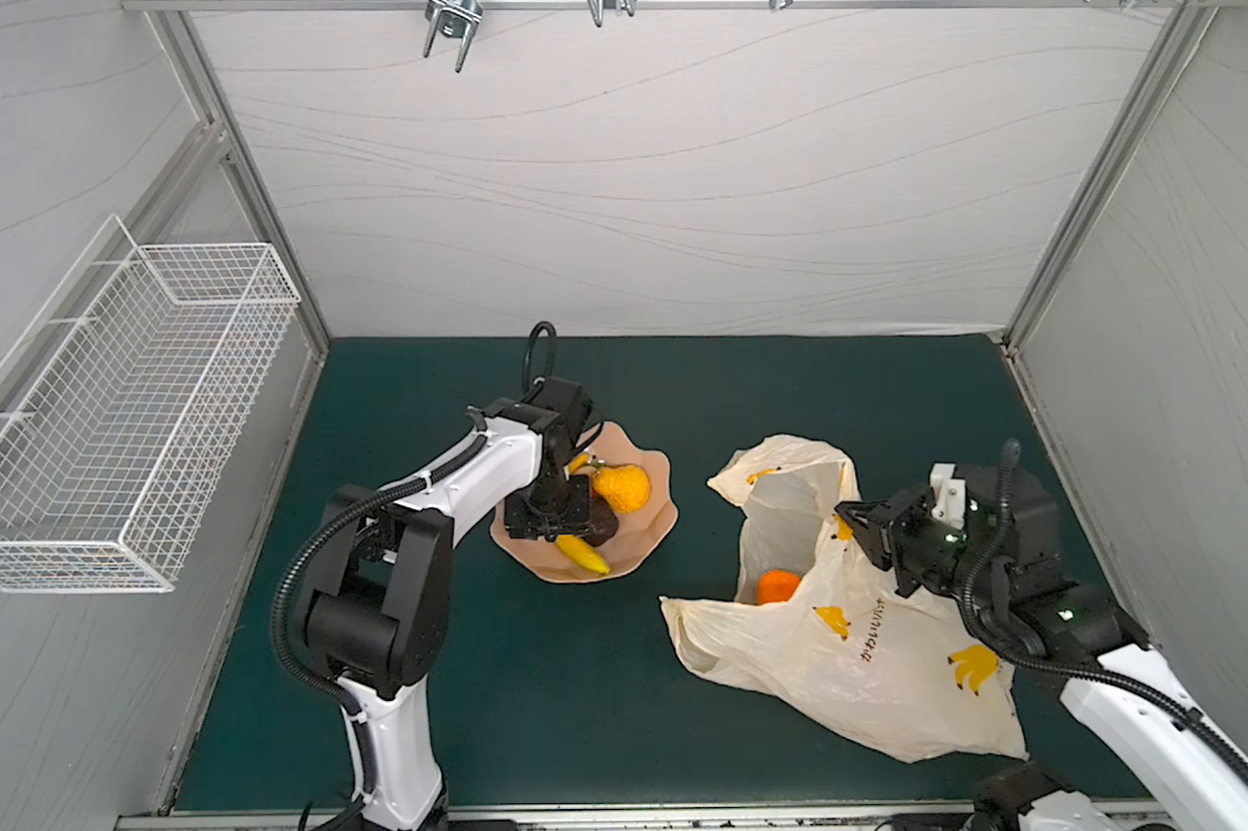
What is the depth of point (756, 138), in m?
0.988
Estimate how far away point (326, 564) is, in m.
0.520
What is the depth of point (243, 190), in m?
1.017
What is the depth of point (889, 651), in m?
0.725
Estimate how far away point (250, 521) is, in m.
1.064
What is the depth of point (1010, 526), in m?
0.579
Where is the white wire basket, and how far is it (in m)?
(98, 447), 0.702 m
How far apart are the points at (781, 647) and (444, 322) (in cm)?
80.1
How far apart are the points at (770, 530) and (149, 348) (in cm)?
76.3
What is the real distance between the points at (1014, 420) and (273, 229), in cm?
117.7
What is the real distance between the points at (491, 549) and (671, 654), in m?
0.277
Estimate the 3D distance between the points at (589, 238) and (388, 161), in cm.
30.1
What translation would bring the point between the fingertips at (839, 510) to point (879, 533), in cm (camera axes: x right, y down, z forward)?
1.1, 0.7, -9.9
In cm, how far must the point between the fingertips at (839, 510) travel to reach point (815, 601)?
11.1
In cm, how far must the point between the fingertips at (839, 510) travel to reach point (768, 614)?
14.7
